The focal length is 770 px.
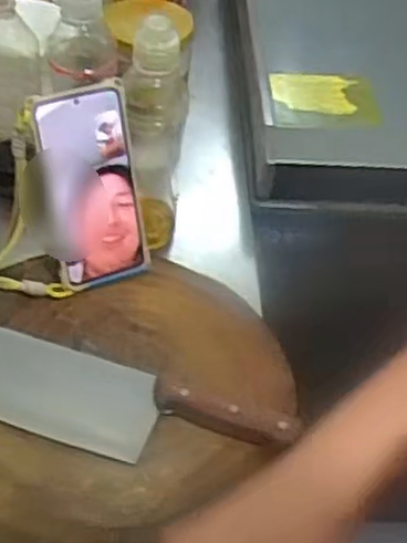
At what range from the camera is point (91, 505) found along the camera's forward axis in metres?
0.54

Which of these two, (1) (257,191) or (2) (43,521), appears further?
(1) (257,191)

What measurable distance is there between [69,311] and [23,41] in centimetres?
28.8

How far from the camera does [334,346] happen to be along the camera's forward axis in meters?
0.96

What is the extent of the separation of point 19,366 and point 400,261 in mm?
488

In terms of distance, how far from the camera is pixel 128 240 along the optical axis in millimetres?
680

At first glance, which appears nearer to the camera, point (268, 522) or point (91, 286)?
point (268, 522)

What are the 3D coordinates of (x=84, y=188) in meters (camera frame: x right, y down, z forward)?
(-0.100, -0.068, 0.653)

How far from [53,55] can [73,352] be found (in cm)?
33.1

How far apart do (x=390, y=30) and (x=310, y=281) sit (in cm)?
79.0

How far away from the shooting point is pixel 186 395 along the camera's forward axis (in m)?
0.59

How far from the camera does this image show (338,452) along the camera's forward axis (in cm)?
34.2

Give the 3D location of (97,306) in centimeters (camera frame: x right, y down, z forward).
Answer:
(-9.2, 3.1, 66.8)

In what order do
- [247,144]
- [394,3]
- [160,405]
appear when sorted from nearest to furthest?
[160,405]
[247,144]
[394,3]

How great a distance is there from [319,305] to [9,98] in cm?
42.7

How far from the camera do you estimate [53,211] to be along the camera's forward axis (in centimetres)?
64.7

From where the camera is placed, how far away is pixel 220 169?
1.12 m

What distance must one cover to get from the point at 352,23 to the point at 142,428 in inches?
44.95

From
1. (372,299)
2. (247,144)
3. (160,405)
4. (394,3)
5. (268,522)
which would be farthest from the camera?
(394,3)

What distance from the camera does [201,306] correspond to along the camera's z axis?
669 millimetres

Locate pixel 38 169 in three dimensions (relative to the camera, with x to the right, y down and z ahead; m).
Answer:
(-0.133, -0.081, 0.629)

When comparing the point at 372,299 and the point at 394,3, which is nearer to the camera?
the point at 372,299

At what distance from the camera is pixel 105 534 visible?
0.52 m
